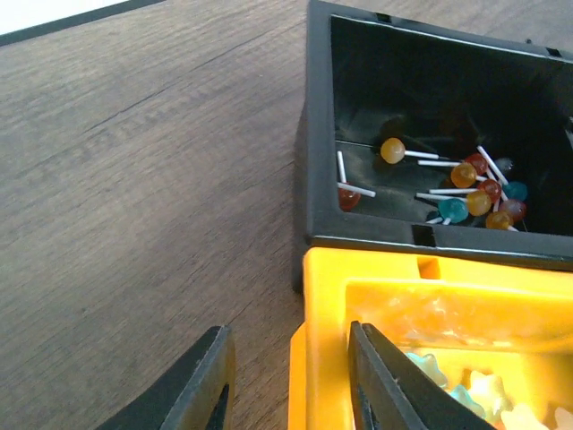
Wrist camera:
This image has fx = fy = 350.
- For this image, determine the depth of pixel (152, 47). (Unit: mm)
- 237 mm
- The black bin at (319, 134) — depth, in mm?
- 116 mm
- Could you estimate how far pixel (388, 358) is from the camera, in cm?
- 7.1 cm
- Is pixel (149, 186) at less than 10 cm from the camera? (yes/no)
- no
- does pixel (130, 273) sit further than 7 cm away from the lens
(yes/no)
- yes
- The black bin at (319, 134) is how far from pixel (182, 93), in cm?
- 14.0 cm
